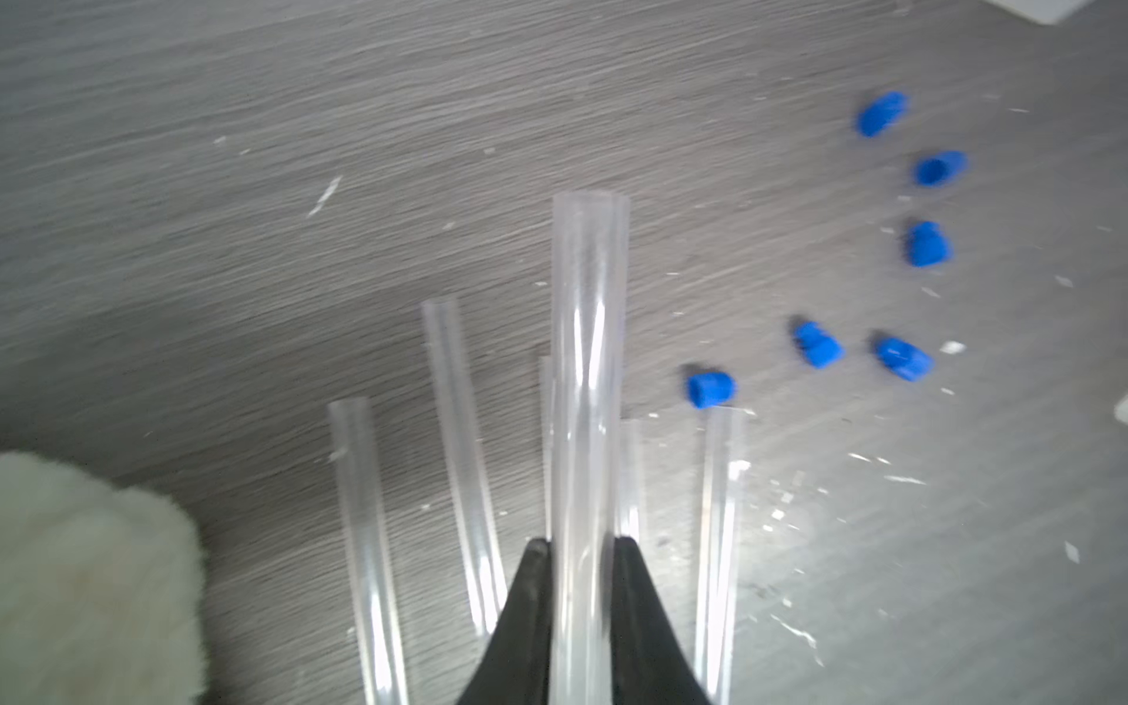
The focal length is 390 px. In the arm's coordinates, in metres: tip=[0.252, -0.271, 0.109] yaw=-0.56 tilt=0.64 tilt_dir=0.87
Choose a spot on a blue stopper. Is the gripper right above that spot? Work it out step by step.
Blue stopper: at (711, 388)
Spot straight below the gripper: (570, 564)
Offset right in the picture ≈ 0.078 m
Offset up in the picture ≈ 0.044 m
Picture right, in the arm's axes = (cos(yaw), sin(yaw)) = (cos(-0.56), sin(-0.56)) = (0.847, -0.531)
Picture up, in the arm's axes = (-sin(yaw), cos(yaw)) = (0.531, 0.847)
Move = offset right × picture right + offset up × picture up = 0.078 × (0.847, -0.531) + 0.044 × (0.531, 0.847) = (0.089, -0.004) m
Target = tip + move = (0.252, -0.271) + (0.089, -0.004) = (0.341, -0.275) m
Length of the move = √(0.089² + (-0.004)²) = 0.089 m
Lined up (within 0.02 m)? 0.089 ≥ 0.02, so no
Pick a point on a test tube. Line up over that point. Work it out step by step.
Test tube: at (350, 415)
Spot straight below the gripper: (570, 564)
Offset right in the picture ≈ -0.093 m
Offset up in the picture ≈ 0.032 m
Picture right, in the arm's axes = (cos(yaw), sin(yaw)) = (cos(-0.56), sin(-0.56)) = (0.847, -0.531)
Picture up, in the arm's axes = (-sin(yaw), cos(yaw)) = (0.531, 0.847)
Move = offset right × picture right + offset up × picture up = -0.093 × (0.847, -0.531) + 0.032 × (0.531, 0.847) = (-0.062, 0.076) m
Target = tip + move = (0.252, -0.271) + (-0.062, 0.076) = (0.190, -0.195) m
Length of the move = √((-0.062)² + 0.076²) = 0.098 m
Lined up already (within 0.02 m)? 0.098 ≥ 0.02, so no
